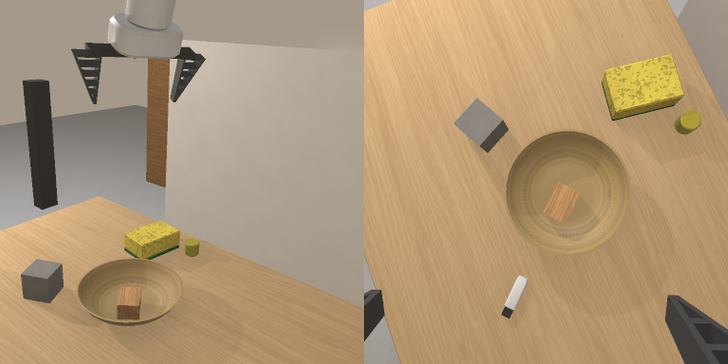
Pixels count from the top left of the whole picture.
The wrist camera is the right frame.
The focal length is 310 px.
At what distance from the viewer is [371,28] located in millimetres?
464

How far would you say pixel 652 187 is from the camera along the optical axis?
41.7cm

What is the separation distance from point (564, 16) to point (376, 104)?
0.967 feet

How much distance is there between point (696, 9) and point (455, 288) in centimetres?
86.6

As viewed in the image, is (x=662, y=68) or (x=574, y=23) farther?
(x=574, y=23)

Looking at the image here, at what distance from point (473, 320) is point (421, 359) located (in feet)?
0.264

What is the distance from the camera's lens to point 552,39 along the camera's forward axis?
448 mm

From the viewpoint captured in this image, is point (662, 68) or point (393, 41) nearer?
point (662, 68)

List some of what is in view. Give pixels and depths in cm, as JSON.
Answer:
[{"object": "plug", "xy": [515, 295], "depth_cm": 40.3}, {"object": "cylinder", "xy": [688, 122], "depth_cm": 40.0}, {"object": "sponge", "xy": [642, 87], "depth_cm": 39.5}, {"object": "block", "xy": [561, 202], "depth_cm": 39.2}, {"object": "bowl", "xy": [578, 171], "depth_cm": 42.0}]

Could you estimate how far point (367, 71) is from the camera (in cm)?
45.6

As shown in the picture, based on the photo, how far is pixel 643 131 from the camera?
16.78 inches

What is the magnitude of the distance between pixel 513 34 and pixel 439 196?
252 millimetres

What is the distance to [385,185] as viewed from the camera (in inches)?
17.16

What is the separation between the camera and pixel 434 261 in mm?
421

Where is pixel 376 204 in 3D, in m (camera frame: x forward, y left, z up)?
(0.433, 0.229, -0.030)

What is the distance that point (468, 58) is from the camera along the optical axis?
451 mm

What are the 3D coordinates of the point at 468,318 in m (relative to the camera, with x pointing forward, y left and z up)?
(0.410, 0.100, -0.175)
